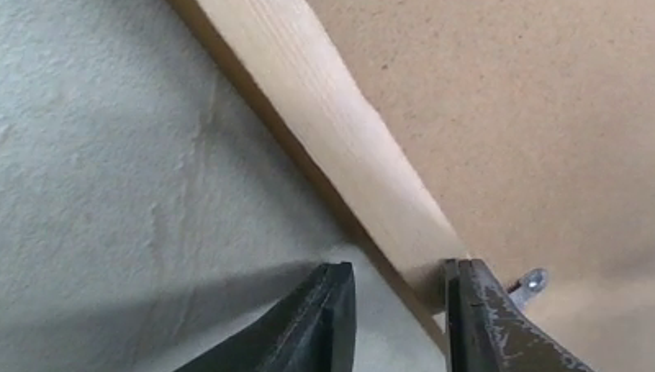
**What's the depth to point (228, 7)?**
4.5 in

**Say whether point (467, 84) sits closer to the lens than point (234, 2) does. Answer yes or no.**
no

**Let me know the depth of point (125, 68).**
4.9 in

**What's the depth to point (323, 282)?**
5.0 in

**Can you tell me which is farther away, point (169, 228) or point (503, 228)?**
point (503, 228)

